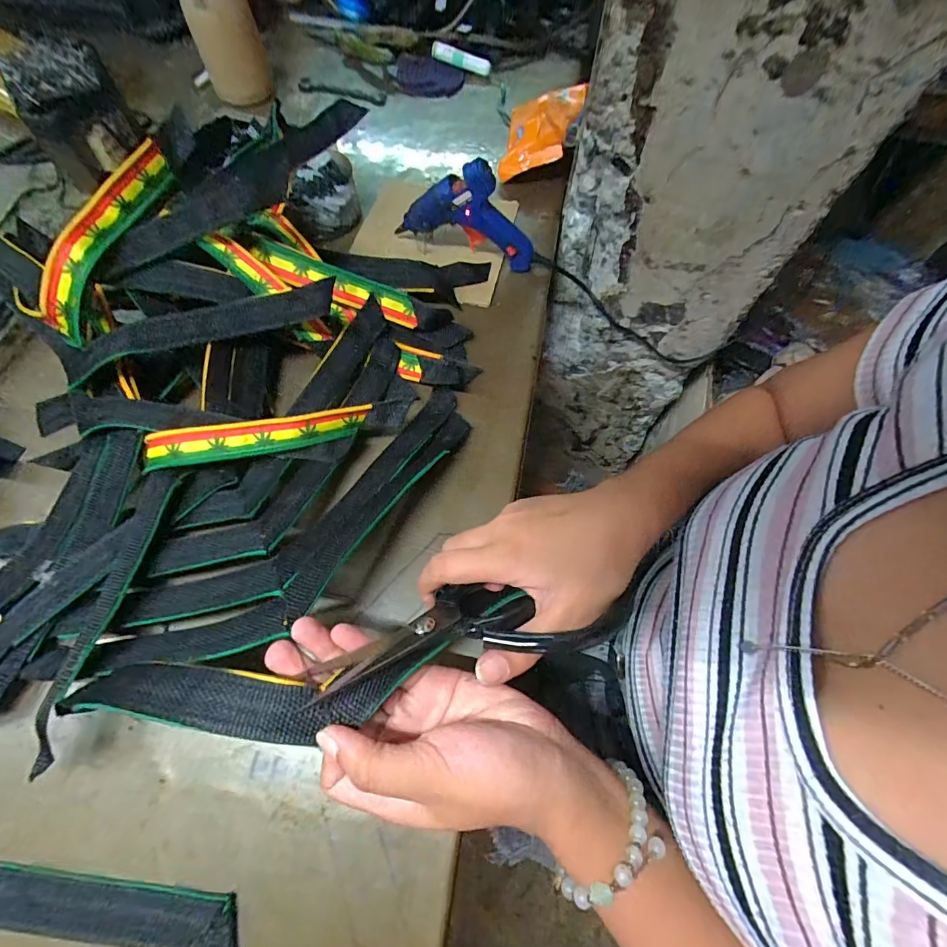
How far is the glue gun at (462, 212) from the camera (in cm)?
41.1
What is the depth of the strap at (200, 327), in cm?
35.2
